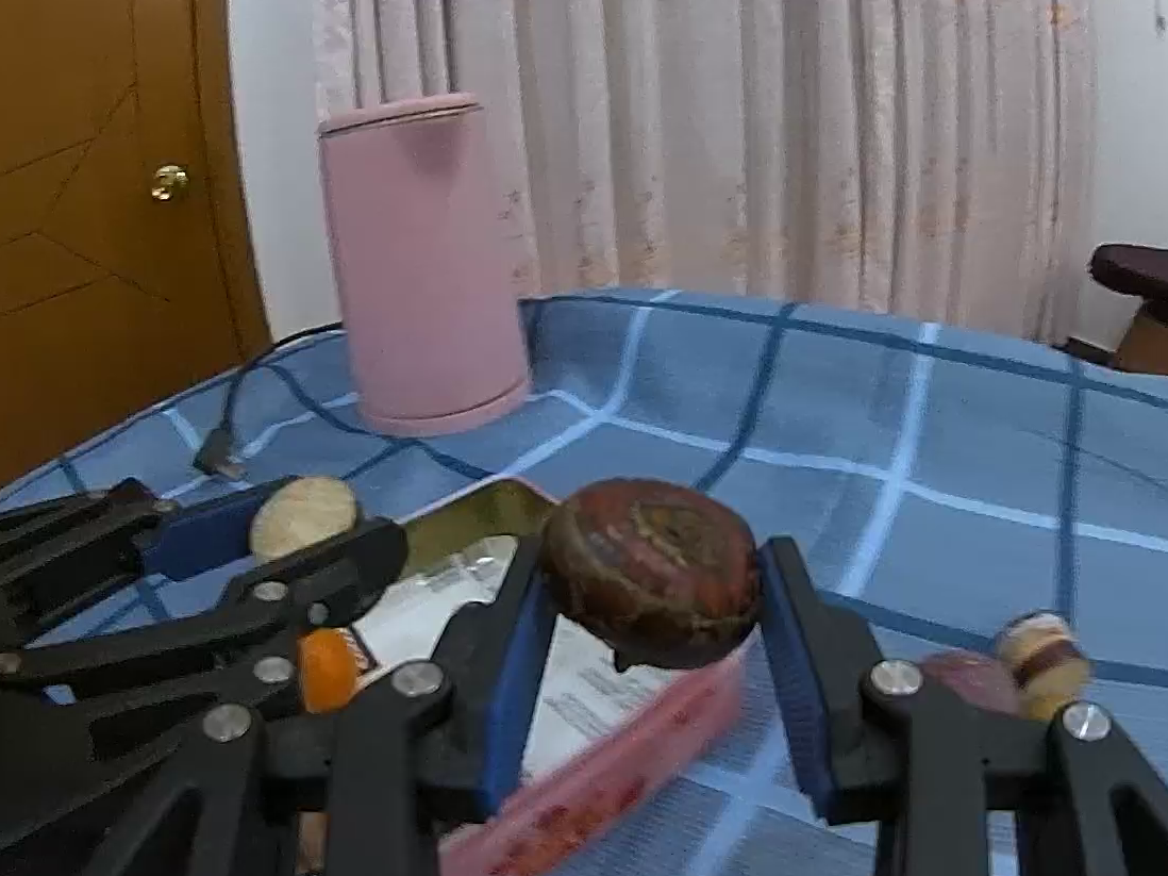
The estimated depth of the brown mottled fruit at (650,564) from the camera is 4 inches.
